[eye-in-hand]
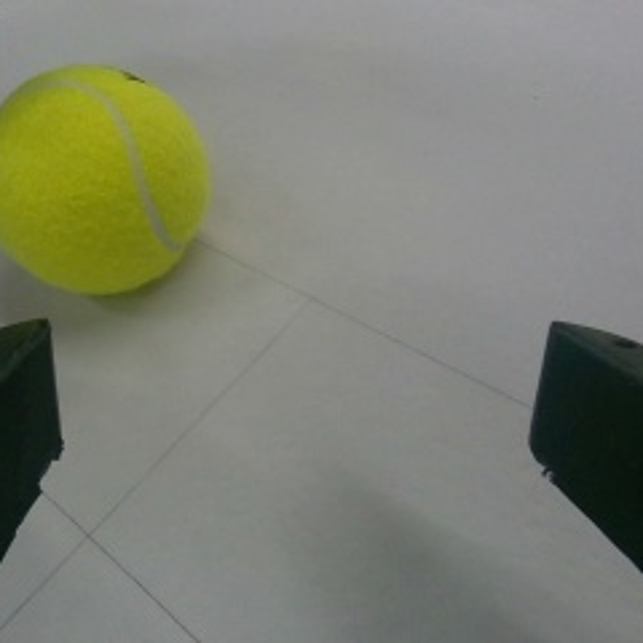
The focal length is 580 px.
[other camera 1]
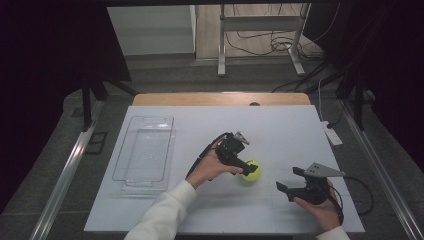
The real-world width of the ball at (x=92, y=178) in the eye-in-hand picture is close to 6 cm.
